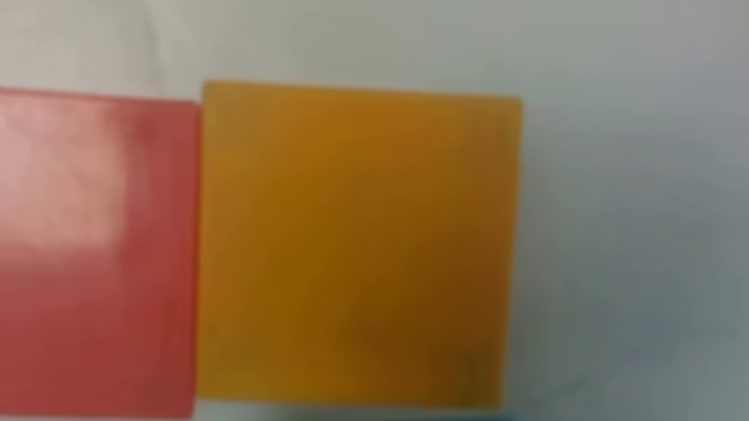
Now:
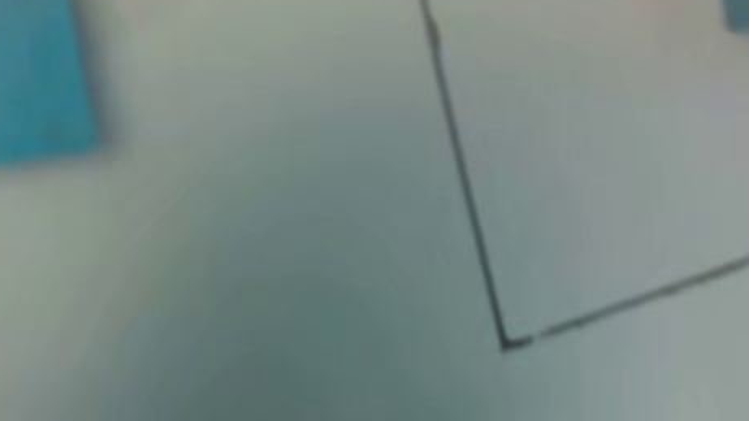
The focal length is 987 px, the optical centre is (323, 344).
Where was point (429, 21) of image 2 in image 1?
out of view
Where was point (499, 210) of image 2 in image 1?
out of view
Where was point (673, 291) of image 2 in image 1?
out of view
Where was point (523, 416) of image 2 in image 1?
out of view
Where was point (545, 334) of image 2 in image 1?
out of view
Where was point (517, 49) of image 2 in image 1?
out of view
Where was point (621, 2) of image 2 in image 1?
out of view
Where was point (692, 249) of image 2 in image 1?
out of view
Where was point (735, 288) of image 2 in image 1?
out of view
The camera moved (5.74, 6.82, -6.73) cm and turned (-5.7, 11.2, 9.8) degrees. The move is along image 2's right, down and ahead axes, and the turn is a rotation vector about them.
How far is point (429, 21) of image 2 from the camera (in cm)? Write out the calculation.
Match in image 1: out of view, so can't triangulate
Depth ≈ 26.1 cm
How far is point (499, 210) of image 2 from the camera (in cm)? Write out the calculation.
Match in image 1: out of view, so can't triangulate
Depth ≈ 28.1 cm
